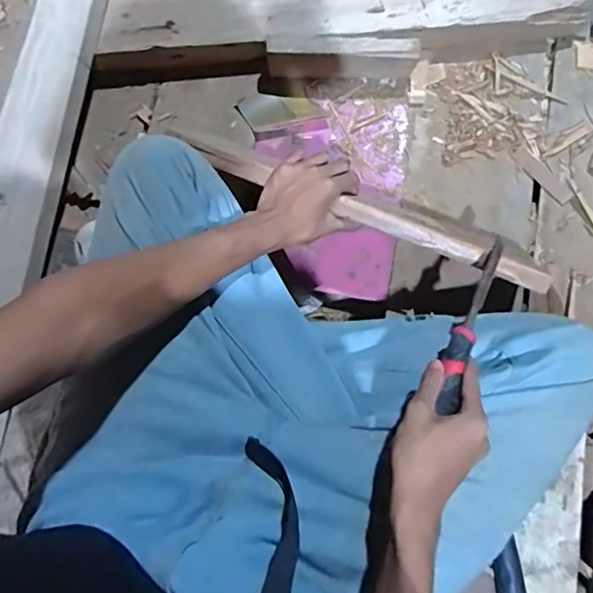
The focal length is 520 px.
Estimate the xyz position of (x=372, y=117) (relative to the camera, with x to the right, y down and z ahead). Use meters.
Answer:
(0.110, -0.261, 0.714)

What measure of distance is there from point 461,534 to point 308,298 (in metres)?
0.332

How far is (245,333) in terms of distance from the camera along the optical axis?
0.553m

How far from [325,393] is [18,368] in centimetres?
29.8

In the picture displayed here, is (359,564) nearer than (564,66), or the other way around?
(359,564)

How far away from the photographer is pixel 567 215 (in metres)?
0.682

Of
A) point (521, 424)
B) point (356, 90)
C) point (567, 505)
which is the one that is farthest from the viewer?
point (356, 90)

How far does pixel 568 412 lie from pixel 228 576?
0.347 m

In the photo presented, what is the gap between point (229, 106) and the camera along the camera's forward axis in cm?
71.8

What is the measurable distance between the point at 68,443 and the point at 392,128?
1.795 ft

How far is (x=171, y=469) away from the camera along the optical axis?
49.6cm

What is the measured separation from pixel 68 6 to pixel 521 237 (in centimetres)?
68.1

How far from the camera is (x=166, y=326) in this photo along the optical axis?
0.513m

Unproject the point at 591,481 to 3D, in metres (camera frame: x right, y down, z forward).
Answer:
(0.380, 0.232, 0.684)

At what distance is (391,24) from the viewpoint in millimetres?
666

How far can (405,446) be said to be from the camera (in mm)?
439

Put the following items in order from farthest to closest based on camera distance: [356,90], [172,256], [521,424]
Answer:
1. [356,90]
2. [521,424]
3. [172,256]

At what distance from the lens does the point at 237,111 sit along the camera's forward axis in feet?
2.352

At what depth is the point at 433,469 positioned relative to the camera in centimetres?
43.0

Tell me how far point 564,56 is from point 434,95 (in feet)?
0.678

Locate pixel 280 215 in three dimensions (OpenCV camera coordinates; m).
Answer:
(-0.016, -0.090, 0.554)

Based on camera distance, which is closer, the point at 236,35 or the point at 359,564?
the point at 359,564
